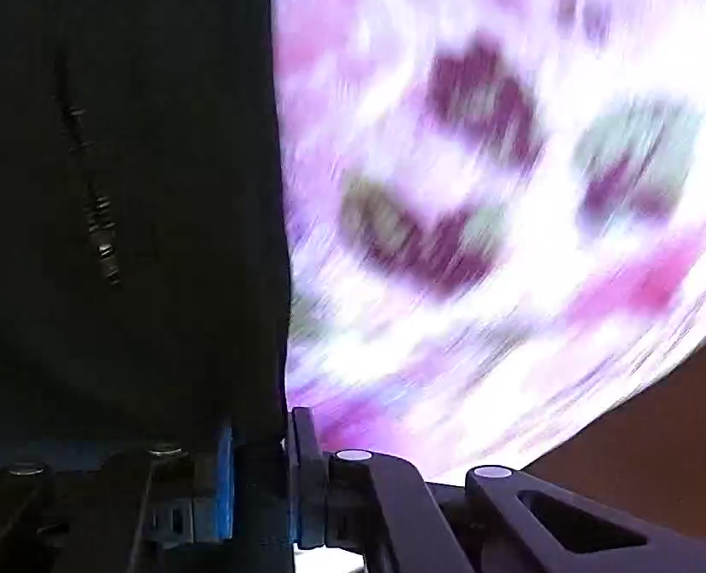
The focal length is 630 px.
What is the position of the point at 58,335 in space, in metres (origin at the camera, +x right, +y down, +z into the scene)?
(-0.106, 0.018, 0.214)

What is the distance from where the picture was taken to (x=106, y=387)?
20.8 cm

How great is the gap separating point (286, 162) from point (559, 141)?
0.110m

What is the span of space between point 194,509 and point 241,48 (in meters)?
0.212

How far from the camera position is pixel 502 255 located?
0.769 feet

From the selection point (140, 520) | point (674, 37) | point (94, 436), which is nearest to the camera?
point (140, 520)

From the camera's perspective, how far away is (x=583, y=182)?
0.242m

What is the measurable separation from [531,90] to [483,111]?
0.082 ft

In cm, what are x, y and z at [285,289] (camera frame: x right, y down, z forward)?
(-2.3, 0.1, 21.9)

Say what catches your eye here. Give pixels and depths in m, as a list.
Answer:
- floral bedspread (572, 89): 0.252 m
- pocket zip (95, 200): 0.232 m

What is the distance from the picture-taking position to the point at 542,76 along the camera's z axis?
25.4 cm

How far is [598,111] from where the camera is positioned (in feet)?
0.817

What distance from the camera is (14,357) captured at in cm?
21.1

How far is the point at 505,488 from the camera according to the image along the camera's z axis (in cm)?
8.9

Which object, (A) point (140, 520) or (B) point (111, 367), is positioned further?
(B) point (111, 367)

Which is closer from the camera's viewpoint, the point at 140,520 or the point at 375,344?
the point at 140,520

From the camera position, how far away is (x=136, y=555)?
0.066 meters

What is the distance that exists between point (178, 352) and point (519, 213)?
0.135 metres
